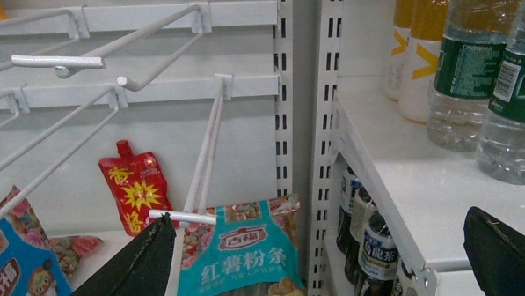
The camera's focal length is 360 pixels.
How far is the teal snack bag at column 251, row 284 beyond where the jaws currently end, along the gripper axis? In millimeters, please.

235 mm

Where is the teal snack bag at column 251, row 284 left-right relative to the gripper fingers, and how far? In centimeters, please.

left by 5.6 cm

